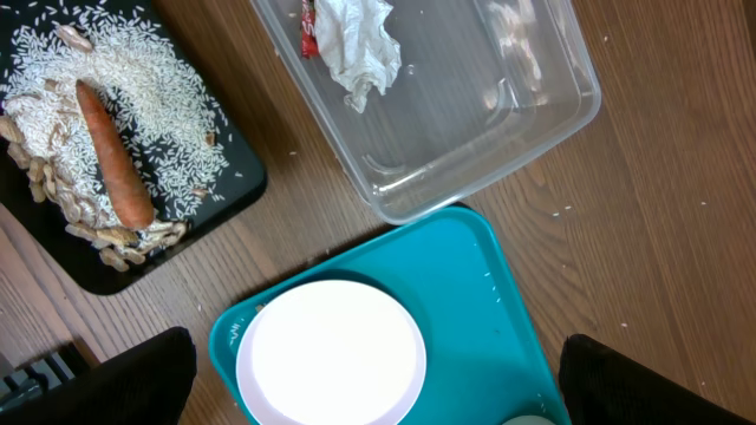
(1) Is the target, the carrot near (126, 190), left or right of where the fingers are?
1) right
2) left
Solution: 2
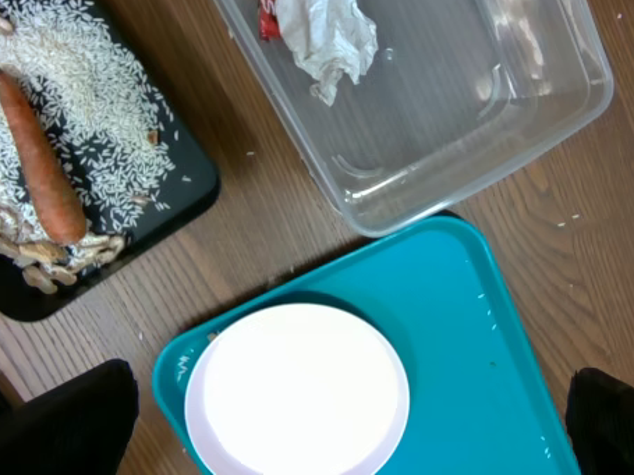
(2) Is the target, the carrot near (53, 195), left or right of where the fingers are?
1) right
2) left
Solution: 2
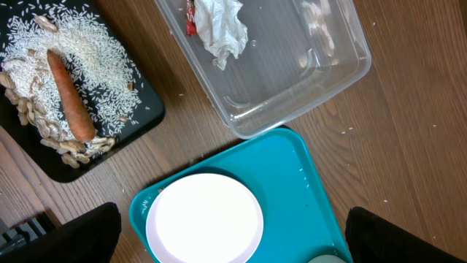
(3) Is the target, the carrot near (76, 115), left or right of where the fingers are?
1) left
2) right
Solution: 1
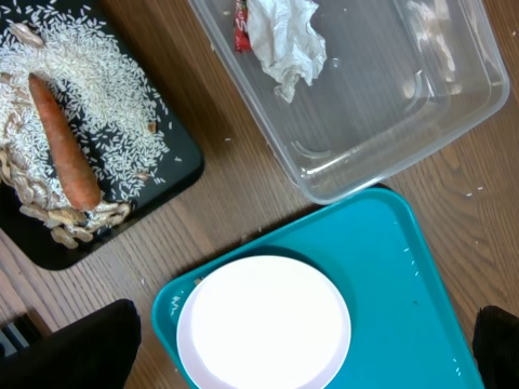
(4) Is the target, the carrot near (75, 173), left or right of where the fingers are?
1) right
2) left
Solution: 2
